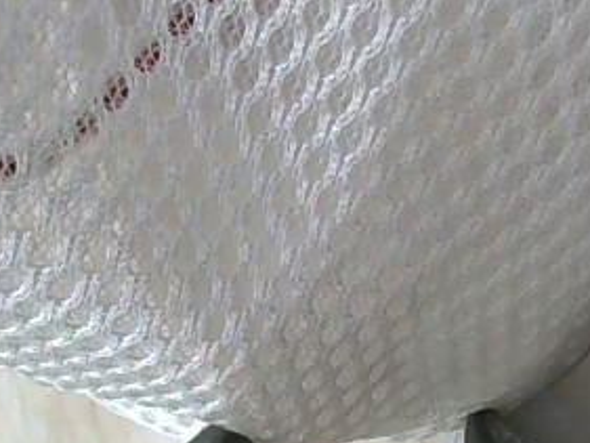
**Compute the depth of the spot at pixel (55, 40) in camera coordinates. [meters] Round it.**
0.09 m.

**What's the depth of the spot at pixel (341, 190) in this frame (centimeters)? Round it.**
I'd say 10 cm.

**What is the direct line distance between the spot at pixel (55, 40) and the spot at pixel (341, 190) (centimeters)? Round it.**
Around 3 cm.

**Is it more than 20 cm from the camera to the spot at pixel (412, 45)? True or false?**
false

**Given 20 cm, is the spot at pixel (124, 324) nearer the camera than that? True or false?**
true

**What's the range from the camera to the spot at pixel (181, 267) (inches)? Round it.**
Around 4 in.

